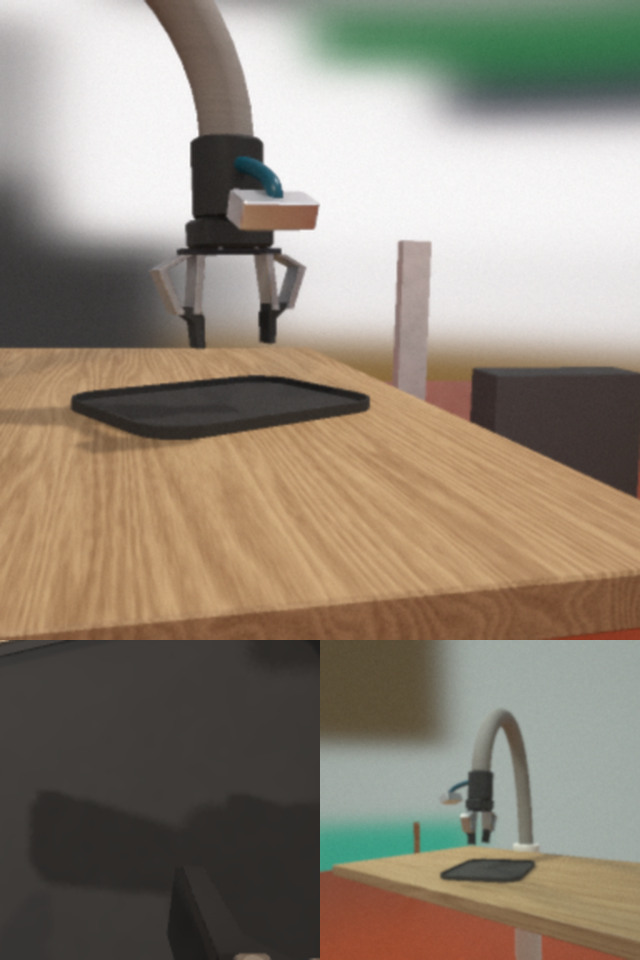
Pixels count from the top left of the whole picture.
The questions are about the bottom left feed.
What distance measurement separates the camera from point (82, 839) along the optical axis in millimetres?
192

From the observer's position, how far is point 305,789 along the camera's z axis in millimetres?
195

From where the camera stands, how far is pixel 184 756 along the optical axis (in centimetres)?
18.2

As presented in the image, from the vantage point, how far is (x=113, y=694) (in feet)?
0.549

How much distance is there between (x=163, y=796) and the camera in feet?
0.617

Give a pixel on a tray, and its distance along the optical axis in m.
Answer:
(56, 819), 0.186 m

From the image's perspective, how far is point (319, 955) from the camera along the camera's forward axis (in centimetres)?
23.3

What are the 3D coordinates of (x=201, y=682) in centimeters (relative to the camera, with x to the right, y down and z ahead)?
(1.4, -4.0, 17.0)

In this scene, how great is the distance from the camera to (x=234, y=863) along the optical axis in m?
0.206

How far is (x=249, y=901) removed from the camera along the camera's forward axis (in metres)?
0.216

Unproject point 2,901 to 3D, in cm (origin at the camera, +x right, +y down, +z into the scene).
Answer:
(-6.4, 4.2, 20.0)
